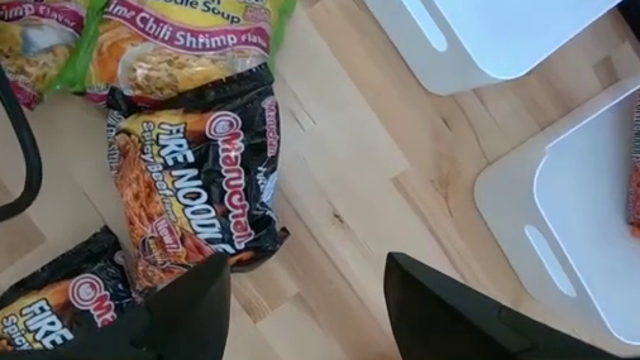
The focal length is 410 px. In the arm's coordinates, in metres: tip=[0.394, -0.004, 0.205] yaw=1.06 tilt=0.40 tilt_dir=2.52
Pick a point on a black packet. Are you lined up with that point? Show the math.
Black packet: pixel (194, 180)
Where the gripper would land: (275, 239)
Error right in the picture ≈ -0.053 m
Error up in the picture ≈ 0.040 m
Picture right, in the arm's axes = (cos(yaw), sin(yaw)) = (cos(1.06), sin(1.06)) = (0.489, 0.872)
Picture up, in the arm's axes = (-sin(yaw), cos(yaw)) = (-0.872, 0.489)
Move = error right × picture right + error up × picture up = -0.053 × (0.489, 0.872) + 0.040 × (-0.872, 0.489) = (-0.061, -0.027) m
Target = tip + move = (0.394, -0.004) + (-0.061, -0.027) = (0.333, -0.031) m
Distance to move = √((-0.061)² + (-0.027)²) = 0.067 m
Lined up (within 0.02 m)? 0.067 ≥ 0.02, so no
